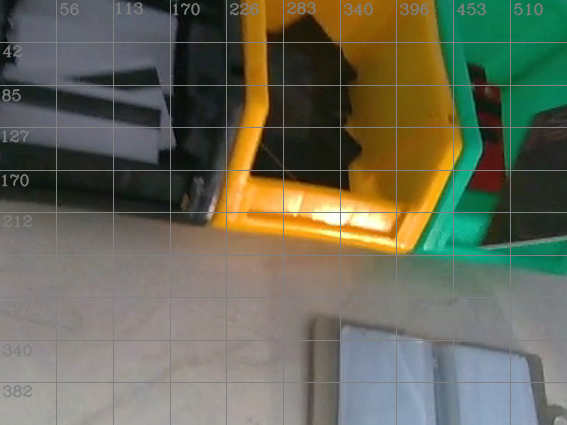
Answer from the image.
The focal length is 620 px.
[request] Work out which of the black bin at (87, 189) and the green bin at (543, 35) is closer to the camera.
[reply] black bin
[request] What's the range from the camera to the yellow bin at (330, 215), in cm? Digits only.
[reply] 32.8
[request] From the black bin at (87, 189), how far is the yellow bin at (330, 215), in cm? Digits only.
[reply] 12.6
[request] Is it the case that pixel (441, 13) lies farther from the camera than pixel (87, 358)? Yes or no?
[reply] Yes.
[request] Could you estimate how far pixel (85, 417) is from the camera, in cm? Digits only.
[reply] 27.1
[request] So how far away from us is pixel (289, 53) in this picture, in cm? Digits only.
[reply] 39.9
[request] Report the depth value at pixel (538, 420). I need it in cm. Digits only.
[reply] 38.2
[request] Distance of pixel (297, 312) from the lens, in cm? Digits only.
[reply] 34.3
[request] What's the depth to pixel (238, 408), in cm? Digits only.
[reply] 30.6
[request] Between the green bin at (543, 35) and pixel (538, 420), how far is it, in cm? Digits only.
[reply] 24.8
